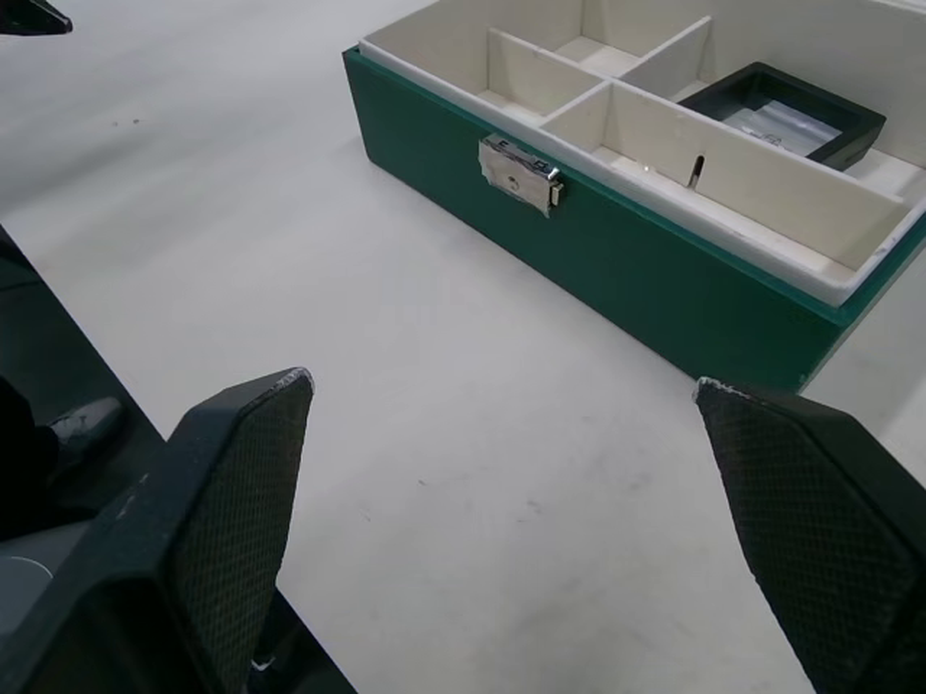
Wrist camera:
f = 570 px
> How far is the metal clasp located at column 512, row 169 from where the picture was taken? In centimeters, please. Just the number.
20.0
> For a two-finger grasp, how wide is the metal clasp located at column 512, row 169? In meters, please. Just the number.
0.017
